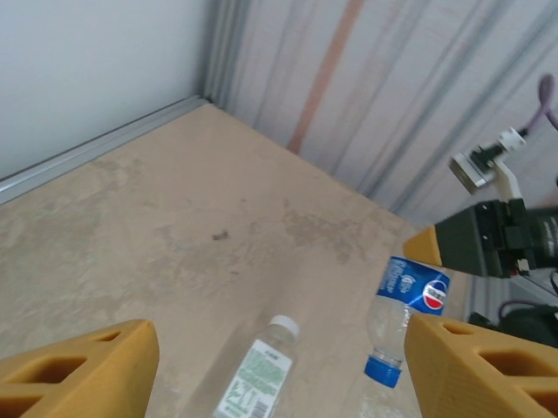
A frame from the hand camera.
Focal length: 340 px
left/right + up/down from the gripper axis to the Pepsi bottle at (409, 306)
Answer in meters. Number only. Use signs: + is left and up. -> [-0.120, -0.146]
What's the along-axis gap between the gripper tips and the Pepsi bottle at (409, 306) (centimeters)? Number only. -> 16.9
